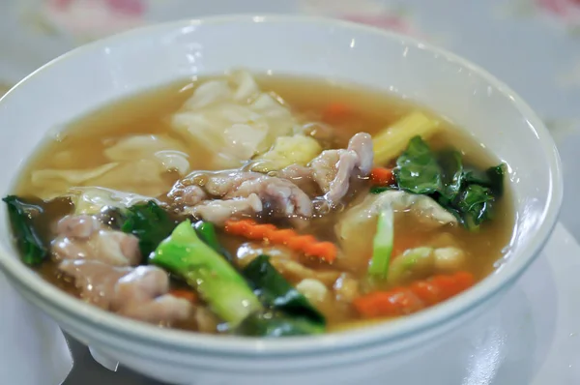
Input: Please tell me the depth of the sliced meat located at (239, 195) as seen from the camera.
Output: 29.7 centimetres
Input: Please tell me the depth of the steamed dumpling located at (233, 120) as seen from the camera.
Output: 35.3 centimetres
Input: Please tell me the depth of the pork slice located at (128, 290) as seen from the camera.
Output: 24.6 centimetres
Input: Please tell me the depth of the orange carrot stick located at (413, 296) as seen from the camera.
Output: 26.1 centimetres
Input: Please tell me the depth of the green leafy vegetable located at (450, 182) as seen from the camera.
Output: 31.1 centimetres
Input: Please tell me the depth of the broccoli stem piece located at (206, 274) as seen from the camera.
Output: 25.9 centimetres
